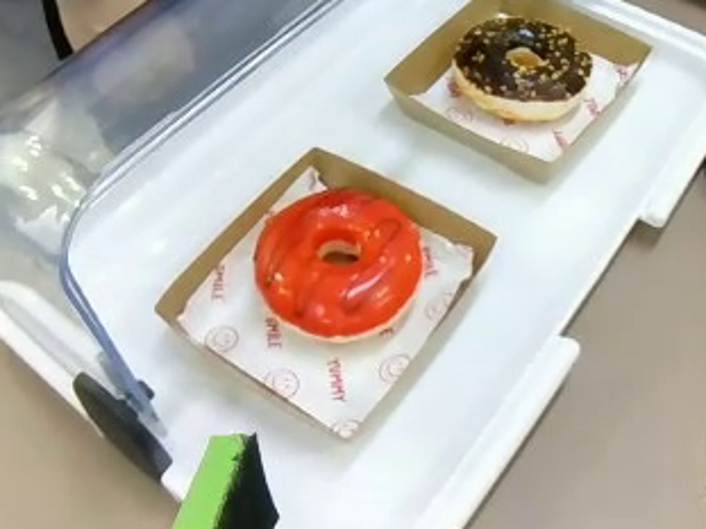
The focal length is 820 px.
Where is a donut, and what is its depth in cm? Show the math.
Position in the image: (339, 255)
Edge pixels: (255, 265), (421, 265)
Apparent size = 421 - 255 = 166 px
Physical size: about 8.9 cm
Distance from the camera = focal length * physical size / apparent size = 820 * 8.9 / 166 = 44.0 cm
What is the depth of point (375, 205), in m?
0.46
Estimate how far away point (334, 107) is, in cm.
55.8
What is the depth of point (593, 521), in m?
0.38
